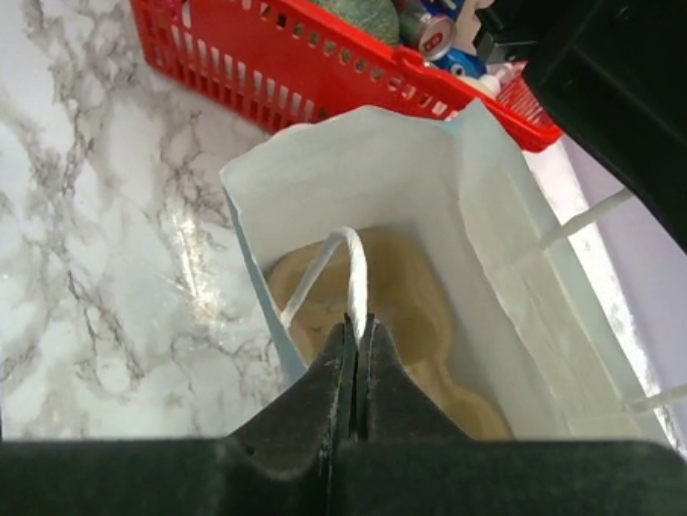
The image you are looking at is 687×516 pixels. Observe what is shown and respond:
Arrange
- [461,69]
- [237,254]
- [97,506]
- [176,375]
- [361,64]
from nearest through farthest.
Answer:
[97,506]
[361,64]
[176,375]
[237,254]
[461,69]

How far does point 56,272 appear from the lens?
1.937 ft

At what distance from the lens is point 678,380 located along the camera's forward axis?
0.70 meters

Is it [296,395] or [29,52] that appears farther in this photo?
[29,52]

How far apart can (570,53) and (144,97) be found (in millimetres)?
591

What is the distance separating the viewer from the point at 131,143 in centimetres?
66.1

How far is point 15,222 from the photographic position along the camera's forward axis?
59.9cm

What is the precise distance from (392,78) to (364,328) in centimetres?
43.0

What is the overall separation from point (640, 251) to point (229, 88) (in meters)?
0.54

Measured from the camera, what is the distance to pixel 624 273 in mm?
764

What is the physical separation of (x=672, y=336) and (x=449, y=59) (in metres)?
0.43

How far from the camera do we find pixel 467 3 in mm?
635

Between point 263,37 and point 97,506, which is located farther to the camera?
point 263,37

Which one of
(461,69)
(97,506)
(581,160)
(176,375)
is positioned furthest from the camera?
(581,160)

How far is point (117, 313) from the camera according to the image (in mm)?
590

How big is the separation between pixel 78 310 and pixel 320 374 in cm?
53.5

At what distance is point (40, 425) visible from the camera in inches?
21.14

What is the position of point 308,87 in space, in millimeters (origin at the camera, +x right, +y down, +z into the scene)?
(-34, -167, 589)

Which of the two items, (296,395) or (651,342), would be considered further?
(651,342)

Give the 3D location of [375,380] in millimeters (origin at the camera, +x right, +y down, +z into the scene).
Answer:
(6, 21, 104)

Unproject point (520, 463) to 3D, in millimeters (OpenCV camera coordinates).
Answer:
(10, 12, 33)

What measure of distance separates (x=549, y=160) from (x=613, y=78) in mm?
669

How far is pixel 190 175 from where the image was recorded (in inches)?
26.19
